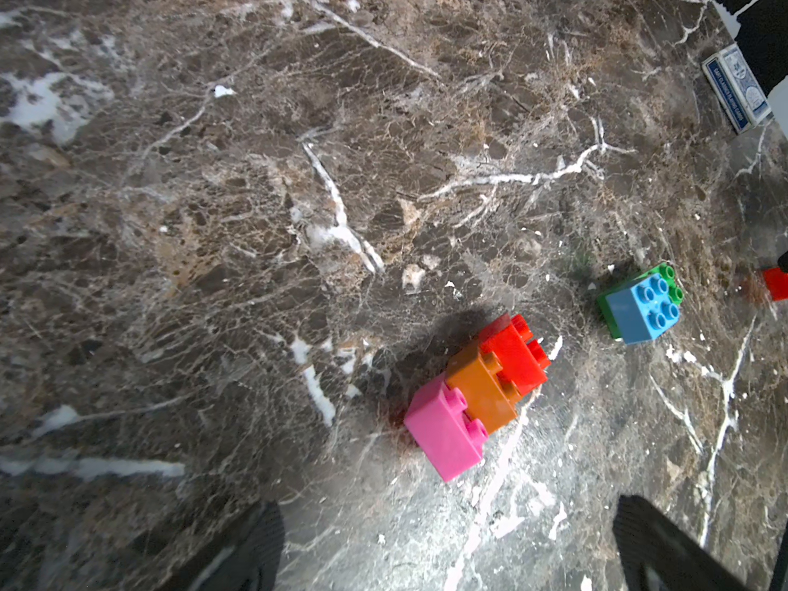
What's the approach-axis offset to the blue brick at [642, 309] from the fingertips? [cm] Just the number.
13.1
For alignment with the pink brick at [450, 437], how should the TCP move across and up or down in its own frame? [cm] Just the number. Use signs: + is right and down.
(+0.3, +2.4)
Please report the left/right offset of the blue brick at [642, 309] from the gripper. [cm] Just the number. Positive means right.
+12.0
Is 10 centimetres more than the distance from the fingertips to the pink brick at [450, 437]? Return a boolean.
True
